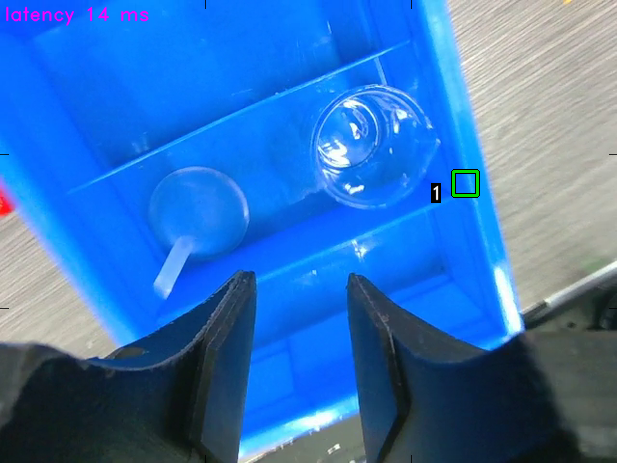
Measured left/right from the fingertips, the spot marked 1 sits 0.08 metres right.
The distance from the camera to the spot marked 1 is 0.18 metres.
